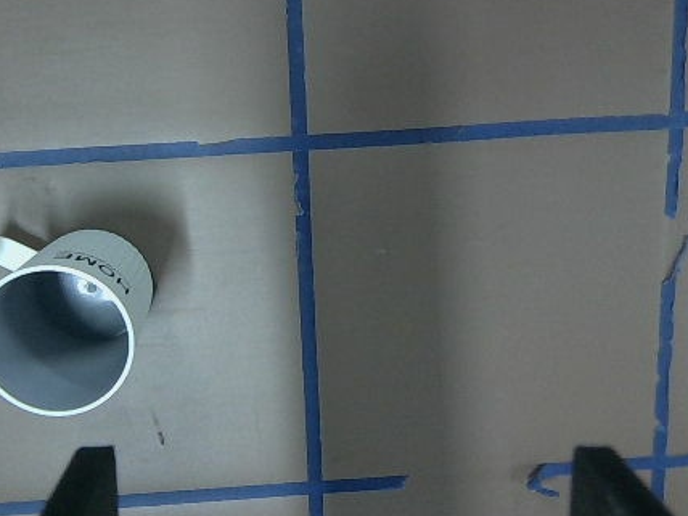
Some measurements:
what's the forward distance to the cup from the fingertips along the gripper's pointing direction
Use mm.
306
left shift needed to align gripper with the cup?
Yes.
